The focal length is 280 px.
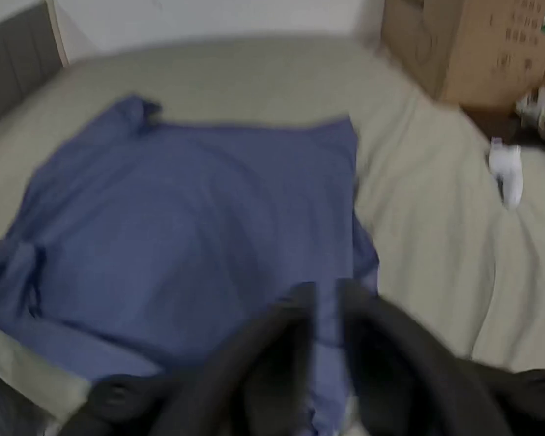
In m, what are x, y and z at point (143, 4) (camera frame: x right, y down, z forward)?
(-0.593, -0.825, 0.857)

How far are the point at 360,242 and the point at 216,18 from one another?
105.6 centimetres

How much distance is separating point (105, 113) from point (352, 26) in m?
0.94

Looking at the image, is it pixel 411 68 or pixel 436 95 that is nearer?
pixel 436 95

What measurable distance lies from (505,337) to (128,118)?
70.8 cm

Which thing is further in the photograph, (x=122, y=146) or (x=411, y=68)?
(x=411, y=68)

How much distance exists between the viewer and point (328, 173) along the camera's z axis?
39.4cm

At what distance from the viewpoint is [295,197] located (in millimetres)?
370

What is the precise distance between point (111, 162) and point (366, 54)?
749 millimetres

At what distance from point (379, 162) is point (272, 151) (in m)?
0.17

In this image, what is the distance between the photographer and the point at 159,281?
30.5 cm

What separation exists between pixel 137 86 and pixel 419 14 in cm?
79.3

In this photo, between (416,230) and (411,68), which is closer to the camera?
(416,230)

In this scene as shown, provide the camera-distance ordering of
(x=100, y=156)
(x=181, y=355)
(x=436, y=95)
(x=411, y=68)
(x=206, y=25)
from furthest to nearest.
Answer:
(x=206, y=25) → (x=411, y=68) → (x=436, y=95) → (x=100, y=156) → (x=181, y=355)

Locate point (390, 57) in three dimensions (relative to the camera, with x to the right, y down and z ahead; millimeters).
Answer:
(356, -491, 706)

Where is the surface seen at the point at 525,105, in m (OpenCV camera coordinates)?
(0.620, -0.253, 0.449)

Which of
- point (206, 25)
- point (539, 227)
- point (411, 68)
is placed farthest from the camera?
point (206, 25)

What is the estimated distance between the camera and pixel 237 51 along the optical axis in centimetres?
75.4

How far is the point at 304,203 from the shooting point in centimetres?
36.1

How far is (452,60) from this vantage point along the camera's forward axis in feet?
1.44

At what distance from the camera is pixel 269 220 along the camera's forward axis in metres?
0.35

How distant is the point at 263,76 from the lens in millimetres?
618

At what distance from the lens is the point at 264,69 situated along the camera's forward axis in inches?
25.55
